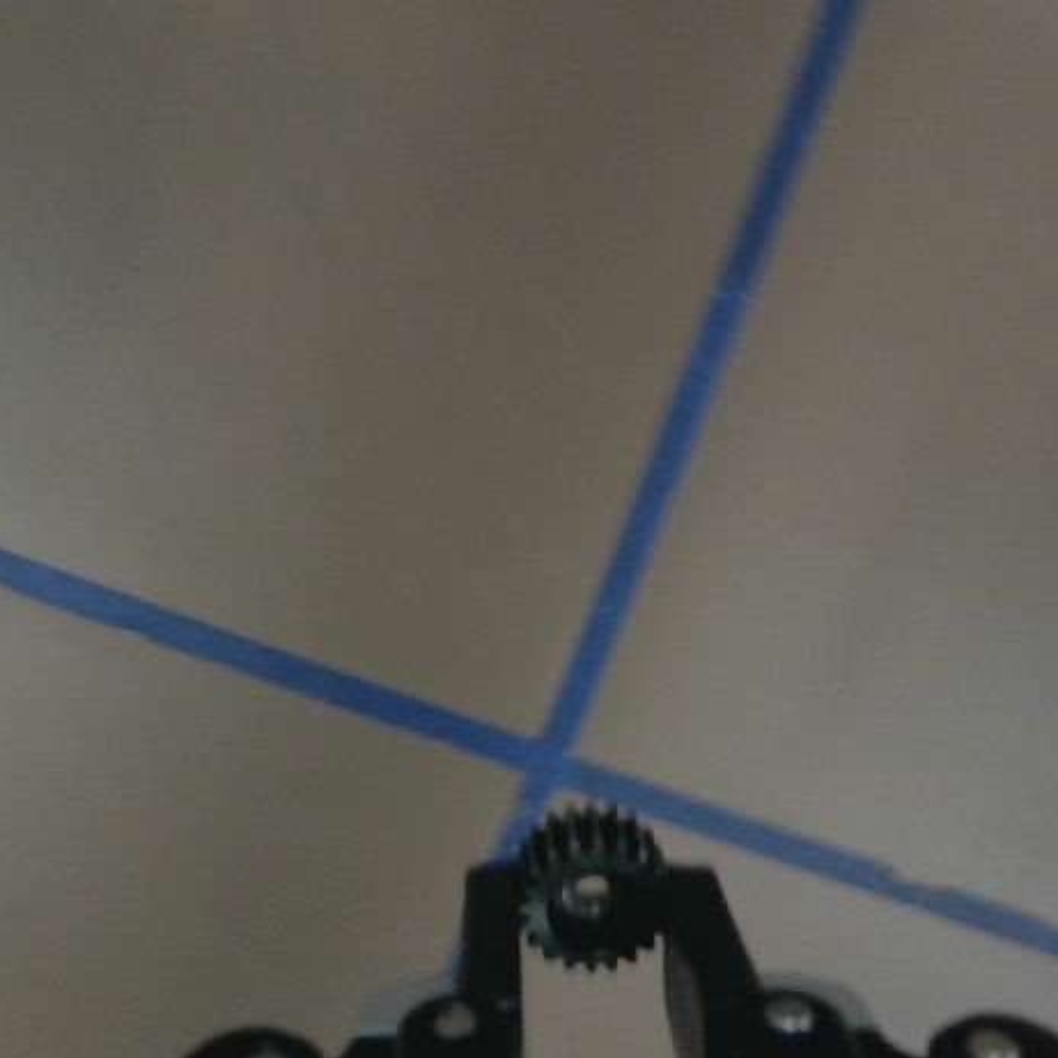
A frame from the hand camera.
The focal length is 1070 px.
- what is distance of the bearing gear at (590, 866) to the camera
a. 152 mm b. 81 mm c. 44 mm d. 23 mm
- a.
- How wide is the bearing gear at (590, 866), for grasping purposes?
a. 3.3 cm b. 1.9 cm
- b.
